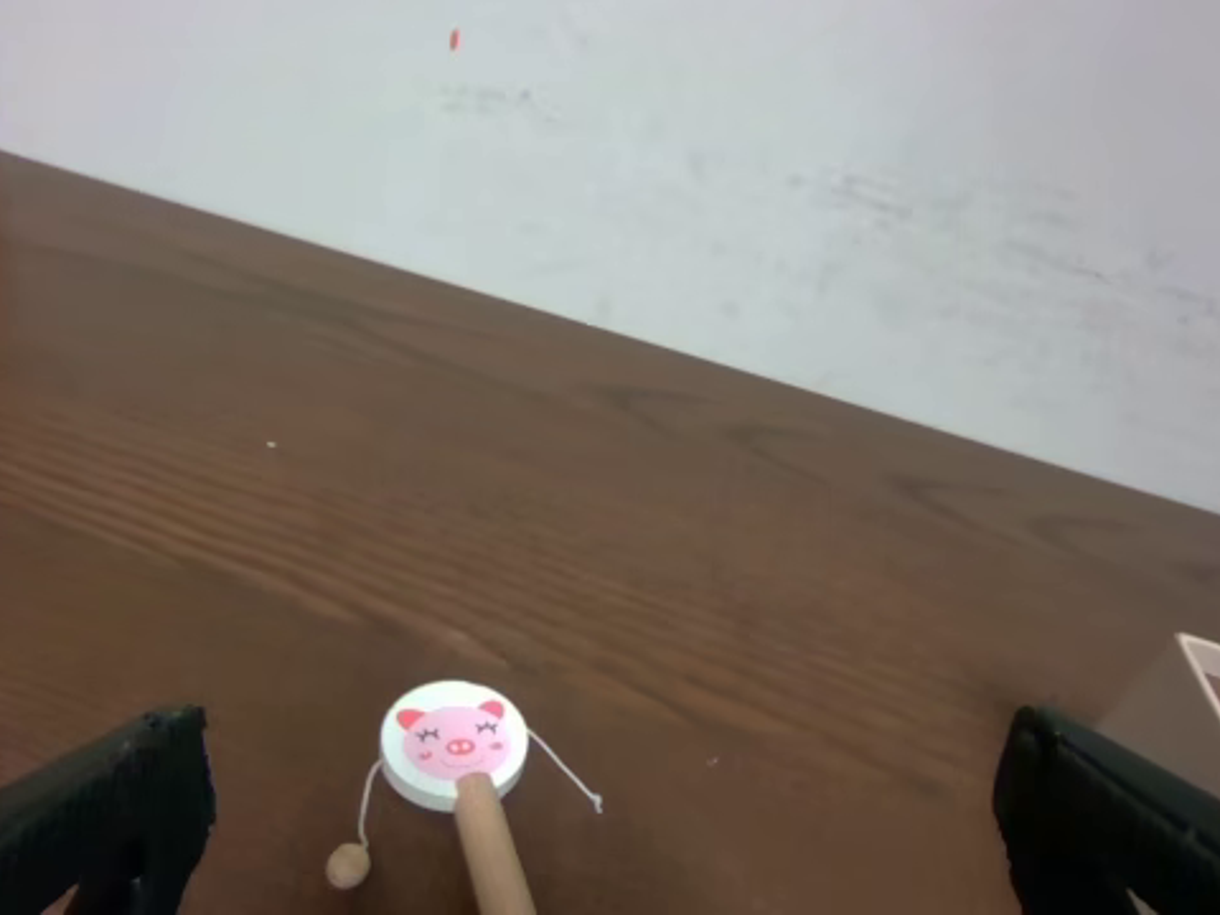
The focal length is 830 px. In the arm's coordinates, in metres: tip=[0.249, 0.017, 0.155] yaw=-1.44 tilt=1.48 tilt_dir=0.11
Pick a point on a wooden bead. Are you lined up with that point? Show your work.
Wooden bead: pixel (346, 862)
Where the gripper would land if lowered straight down: below the picture
Gap right in the picture ~ -0.031 m
Gap up in the picture ~ 0.077 m
Picture right, in the arm's axes = (cos(yaw), sin(yaw)) = (cos(-1.44), sin(-1.44)) = (0.130, -0.991)
Picture up, in the arm's axes = (-sin(yaw), cos(yaw)) = (0.991, 0.130)
Move = gap right * picture right + gap up * picture up = -0.031 * (0.130, -0.991) + 0.077 * (0.991, 0.130) = (0.072, 0.041) m
New position = tip + move = (0.249, 0.017) + (0.072, 0.041) = (0.321, 0.058) m
Distance to move = sqrt(0.072**2 + 0.041**2) = 0.083 m
Lined up (within 0.02 m)? 0.083 >= 0.02, so no
